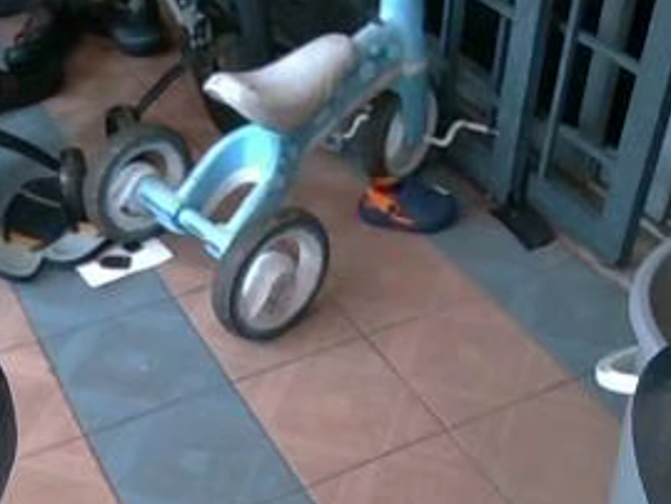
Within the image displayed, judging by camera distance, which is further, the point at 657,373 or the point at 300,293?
the point at 300,293

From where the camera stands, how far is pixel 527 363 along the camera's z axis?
1195 mm

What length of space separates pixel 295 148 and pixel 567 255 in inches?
15.36

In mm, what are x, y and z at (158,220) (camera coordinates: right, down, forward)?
(-240, -41, 1347)

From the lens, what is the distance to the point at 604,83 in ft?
4.164

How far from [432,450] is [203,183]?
454 millimetres

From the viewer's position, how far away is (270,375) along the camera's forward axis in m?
1.169

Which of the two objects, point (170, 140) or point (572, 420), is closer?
point (572, 420)

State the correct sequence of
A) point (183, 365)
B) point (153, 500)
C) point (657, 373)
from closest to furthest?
point (657, 373), point (153, 500), point (183, 365)

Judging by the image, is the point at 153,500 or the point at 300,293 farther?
the point at 300,293

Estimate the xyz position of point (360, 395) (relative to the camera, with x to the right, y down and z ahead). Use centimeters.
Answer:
(2.7, 16.5, 114.7)

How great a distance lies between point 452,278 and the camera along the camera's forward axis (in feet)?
4.292

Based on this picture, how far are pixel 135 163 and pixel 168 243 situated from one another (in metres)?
0.124

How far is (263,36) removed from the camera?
1385 millimetres

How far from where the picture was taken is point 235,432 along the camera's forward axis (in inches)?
43.34

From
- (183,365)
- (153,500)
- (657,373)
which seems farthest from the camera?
(183,365)

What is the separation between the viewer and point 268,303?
1.172 m

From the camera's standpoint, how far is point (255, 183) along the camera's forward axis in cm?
131.4

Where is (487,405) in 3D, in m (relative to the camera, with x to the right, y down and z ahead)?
(0.170, 0.174, 1.141)

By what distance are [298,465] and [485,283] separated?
1.247 ft

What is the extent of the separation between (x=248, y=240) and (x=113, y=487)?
31.1cm

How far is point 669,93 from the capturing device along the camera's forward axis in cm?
120.3

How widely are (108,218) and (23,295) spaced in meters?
0.149
